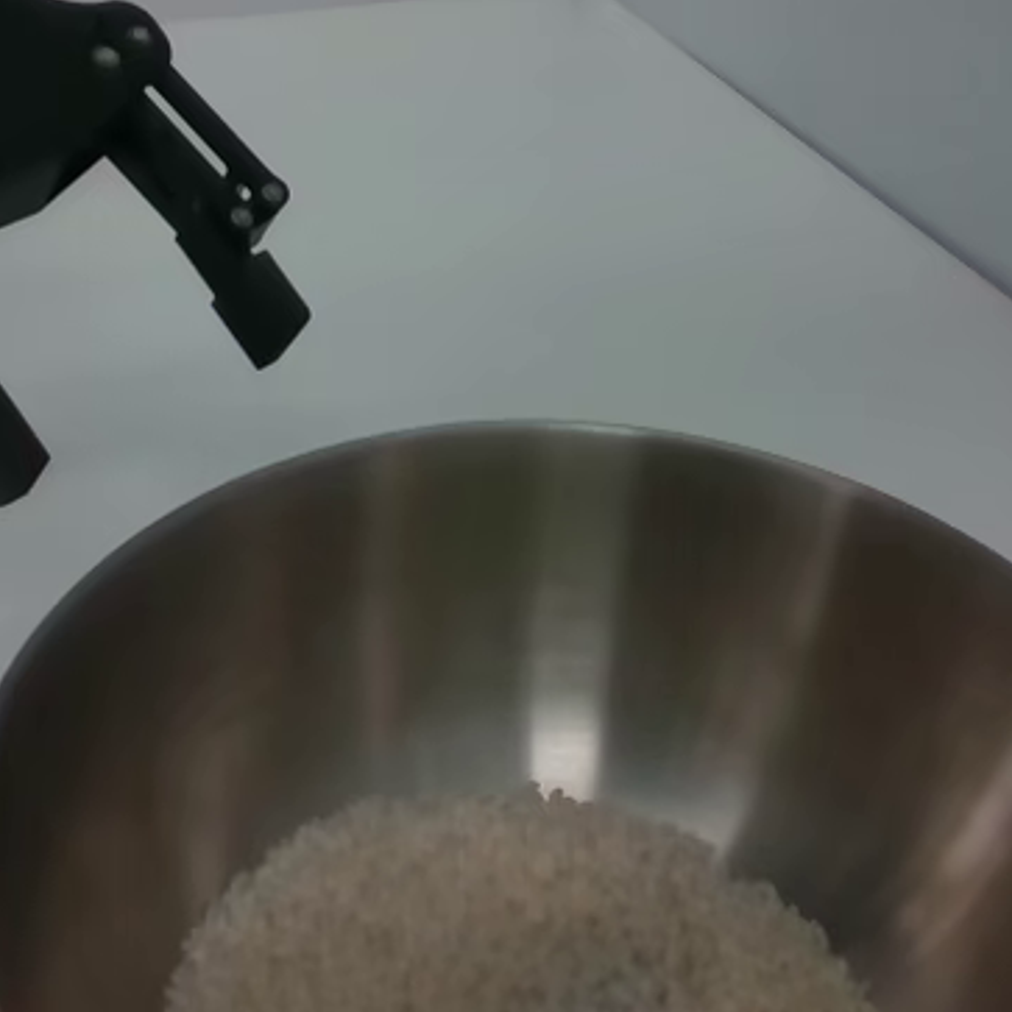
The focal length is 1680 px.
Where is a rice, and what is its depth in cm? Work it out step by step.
Pixel: (528, 954)
Opposite edges: (185, 945), (829, 945)
Size in pixels = 829 - 185 = 644 px
Physical size ~ 13.6 cm
Distance from the camera = focal length * physical size / size in pixels = 1680 * 13.6 / 644 = 35.5 cm
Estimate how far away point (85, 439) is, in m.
0.535
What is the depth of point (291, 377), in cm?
56.8
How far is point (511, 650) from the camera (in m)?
0.405
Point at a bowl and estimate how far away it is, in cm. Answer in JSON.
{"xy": [639, 578], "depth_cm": 39.9}
